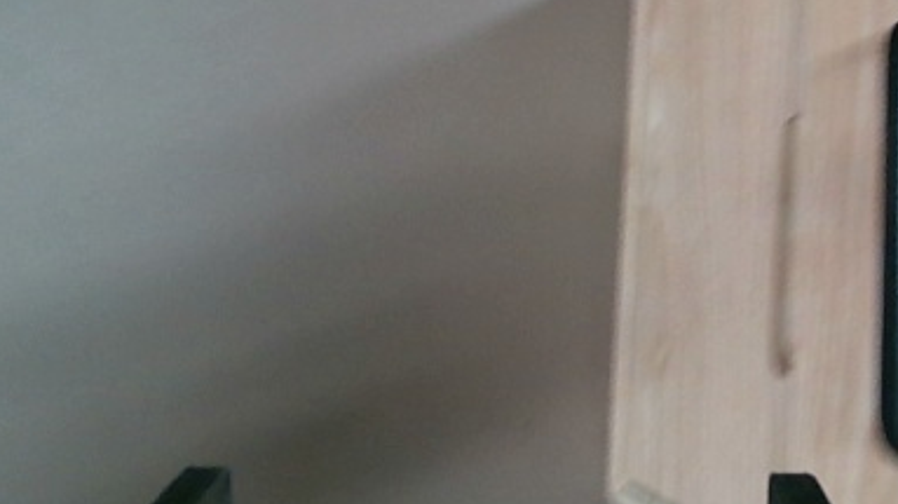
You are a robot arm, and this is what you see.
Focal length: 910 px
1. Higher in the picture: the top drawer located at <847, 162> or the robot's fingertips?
the top drawer located at <847, 162>
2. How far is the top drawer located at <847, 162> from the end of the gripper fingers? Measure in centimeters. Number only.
24.8
